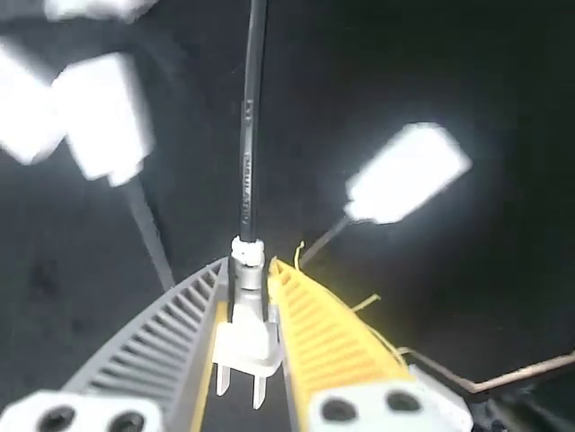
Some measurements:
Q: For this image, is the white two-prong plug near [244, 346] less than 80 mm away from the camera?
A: no
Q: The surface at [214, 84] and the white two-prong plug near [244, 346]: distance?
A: 134 mm
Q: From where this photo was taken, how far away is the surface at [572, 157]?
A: 222 mm
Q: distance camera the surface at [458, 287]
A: 251 mm
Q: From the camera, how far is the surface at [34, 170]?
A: 231 mm
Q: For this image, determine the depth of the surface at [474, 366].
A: 268 mm
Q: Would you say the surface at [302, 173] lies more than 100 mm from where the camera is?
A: yes
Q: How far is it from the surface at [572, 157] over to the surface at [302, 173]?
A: 147 mm
